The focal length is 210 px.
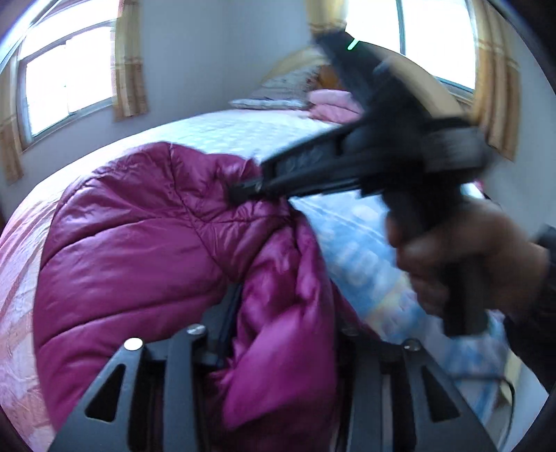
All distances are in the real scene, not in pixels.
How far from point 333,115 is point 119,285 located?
963mm

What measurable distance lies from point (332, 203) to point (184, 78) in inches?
85.54

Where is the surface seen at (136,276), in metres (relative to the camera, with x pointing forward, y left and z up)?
(0.117, 0.086, -0.025)

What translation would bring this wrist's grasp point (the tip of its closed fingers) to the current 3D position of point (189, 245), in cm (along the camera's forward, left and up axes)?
(1.0, 5.5, 2.9)

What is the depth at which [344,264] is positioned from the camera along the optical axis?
0.20 metres

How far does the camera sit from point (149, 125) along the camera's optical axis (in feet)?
5.20

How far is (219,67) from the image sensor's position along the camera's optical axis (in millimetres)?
1682

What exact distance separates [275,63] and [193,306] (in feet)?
6.41

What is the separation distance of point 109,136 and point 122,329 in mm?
2112

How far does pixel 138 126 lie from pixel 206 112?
721 mm

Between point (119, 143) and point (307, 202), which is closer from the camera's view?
point (307, 202)

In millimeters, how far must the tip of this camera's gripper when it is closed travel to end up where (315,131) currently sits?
657

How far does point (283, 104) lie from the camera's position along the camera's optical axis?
1126mm

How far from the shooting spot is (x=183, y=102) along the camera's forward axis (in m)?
1.68

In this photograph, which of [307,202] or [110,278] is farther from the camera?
[307,202]

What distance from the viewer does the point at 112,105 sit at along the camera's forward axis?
1.24 m

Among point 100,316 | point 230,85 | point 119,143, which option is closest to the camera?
point 100,316

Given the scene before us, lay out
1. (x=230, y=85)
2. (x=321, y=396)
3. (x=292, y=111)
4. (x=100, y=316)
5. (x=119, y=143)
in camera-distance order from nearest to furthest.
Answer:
(x=321, y=396), (x=100, y=316), (x=119, y=143), (x=292, y=111), (x=230, y=85)

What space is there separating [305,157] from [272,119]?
88.1cm

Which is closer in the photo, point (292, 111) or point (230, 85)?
point (292, 111)

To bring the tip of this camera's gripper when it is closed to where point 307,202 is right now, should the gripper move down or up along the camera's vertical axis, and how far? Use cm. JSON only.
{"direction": "up", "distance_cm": 8.3}

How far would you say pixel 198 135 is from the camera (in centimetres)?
65.6

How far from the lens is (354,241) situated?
22.8 cm

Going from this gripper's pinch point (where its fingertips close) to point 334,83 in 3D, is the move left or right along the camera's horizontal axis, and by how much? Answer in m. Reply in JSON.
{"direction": "right", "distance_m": 0.429}

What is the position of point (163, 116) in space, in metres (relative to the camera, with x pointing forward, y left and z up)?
(1.629, 1.026, 1.164)

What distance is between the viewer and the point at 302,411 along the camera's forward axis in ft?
0.20

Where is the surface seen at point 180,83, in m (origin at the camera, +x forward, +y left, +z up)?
(1.547, 0.871, 1.506)
